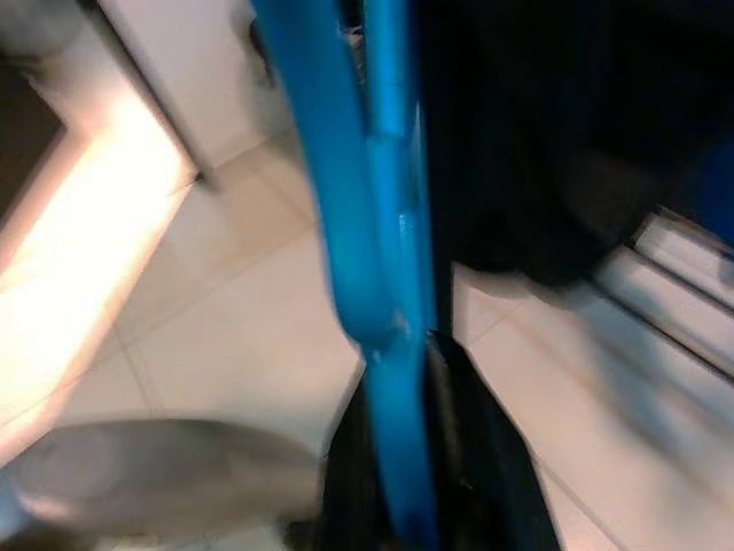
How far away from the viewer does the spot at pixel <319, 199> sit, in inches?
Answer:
2.4in
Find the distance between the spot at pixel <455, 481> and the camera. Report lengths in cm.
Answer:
6.6cm
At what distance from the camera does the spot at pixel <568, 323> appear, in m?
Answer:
0.863m
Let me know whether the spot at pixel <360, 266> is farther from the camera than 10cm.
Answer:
nope
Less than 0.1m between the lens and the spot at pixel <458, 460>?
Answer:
yep
